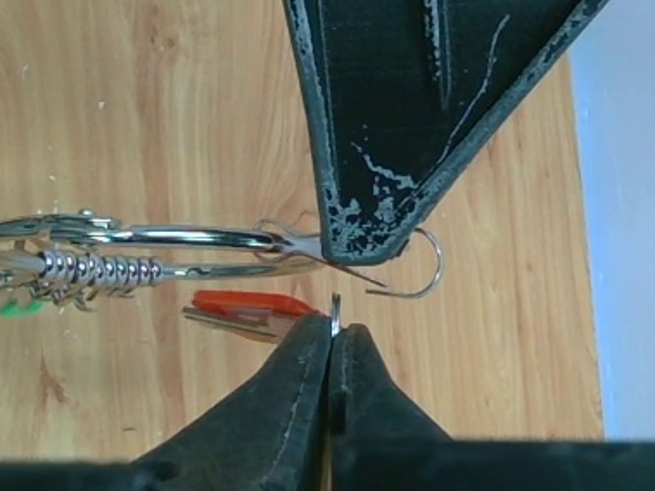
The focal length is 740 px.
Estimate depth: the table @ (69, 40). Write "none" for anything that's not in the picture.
Approximately 38.1 centimeters.
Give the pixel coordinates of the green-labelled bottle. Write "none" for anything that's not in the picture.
none
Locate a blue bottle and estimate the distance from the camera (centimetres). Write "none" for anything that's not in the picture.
none
